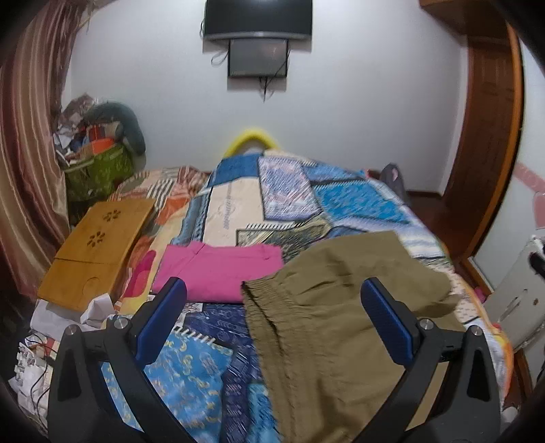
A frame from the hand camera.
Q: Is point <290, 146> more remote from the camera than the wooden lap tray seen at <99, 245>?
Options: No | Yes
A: Yes
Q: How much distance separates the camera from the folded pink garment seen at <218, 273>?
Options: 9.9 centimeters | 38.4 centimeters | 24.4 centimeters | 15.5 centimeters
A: 38.4 centimeters
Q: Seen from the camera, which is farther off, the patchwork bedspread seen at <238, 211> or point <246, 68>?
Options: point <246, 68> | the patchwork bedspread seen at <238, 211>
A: point <246, 68>
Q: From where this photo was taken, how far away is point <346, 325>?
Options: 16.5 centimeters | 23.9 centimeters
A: 23.9 centimeters
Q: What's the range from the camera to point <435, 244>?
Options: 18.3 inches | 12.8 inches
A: 18.3 inches
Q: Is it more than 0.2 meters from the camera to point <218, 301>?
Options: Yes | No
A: Yes
